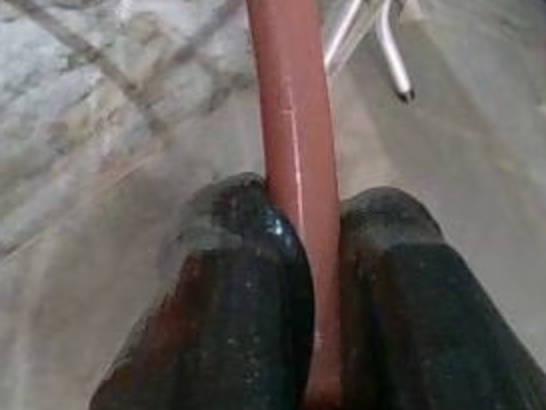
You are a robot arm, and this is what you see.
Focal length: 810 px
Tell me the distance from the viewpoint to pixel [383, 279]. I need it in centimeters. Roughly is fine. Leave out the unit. 7
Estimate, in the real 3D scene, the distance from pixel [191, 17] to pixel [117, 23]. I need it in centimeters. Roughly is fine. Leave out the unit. 13
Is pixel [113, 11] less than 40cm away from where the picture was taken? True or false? False.
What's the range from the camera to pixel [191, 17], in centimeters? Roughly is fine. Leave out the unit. 112
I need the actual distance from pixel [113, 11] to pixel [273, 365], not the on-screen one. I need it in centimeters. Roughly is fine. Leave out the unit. 101
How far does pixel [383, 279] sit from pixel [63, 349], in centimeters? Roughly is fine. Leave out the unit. 81
